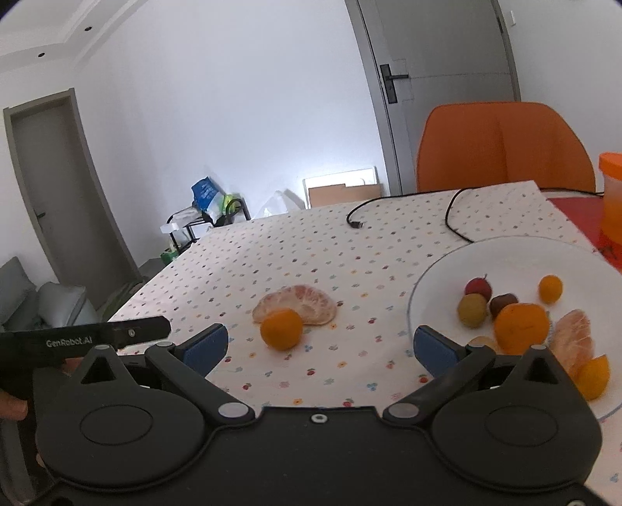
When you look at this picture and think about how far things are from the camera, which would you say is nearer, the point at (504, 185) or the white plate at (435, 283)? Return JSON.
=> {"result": "white plate at (435, 283)"}
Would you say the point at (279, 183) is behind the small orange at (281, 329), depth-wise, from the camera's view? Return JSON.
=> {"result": true}
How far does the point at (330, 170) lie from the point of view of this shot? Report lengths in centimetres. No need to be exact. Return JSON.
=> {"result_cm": 171}
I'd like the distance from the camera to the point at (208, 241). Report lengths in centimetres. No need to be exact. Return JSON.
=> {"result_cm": 57}
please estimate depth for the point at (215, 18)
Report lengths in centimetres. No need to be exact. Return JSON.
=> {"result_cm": 132}
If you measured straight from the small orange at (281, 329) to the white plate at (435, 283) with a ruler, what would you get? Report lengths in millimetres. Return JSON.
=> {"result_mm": 135}
